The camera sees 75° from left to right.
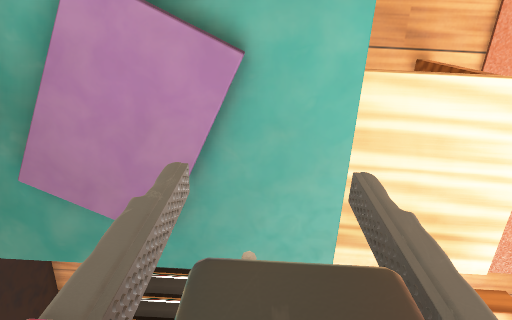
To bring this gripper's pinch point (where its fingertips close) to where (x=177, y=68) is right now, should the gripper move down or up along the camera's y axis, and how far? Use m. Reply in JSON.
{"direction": "up", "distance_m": 0.094}

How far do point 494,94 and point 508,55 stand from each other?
0.590 meters

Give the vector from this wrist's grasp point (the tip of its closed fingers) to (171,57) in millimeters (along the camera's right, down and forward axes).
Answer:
(-82, -103, 129)

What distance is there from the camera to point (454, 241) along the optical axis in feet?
2.402

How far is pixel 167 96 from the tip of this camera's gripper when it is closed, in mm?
182

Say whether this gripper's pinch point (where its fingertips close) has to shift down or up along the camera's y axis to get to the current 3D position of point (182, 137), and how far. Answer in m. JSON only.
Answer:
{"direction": "up", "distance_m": 0.033}

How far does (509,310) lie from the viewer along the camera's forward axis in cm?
62.9

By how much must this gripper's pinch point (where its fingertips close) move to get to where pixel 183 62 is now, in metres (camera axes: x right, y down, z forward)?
(-0.072, -0.099, 0.130)

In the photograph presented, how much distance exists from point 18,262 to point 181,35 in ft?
4.299

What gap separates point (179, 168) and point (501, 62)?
124.2 cm

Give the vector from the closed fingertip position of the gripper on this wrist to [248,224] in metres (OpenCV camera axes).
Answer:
(-0.016, 0.064, 0.222)

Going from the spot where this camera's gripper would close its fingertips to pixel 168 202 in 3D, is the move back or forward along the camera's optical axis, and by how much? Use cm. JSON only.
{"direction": "back", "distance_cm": 3.8}

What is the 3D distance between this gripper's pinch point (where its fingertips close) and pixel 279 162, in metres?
0.192

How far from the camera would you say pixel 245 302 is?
41mm

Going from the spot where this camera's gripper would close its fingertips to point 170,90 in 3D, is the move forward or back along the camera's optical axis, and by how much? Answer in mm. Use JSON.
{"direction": "forward", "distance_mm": 140}

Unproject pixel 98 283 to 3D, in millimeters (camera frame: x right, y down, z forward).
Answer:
(-41, 32, 86)

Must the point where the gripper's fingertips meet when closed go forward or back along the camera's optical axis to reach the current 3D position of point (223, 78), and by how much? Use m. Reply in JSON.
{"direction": "forward", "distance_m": 0.135}

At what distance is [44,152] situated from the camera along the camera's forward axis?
33.5 centimetres

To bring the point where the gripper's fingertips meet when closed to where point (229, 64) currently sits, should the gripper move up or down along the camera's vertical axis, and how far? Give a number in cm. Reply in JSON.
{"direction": "up", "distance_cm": 9.7}

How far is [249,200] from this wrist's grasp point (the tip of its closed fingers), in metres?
0.213
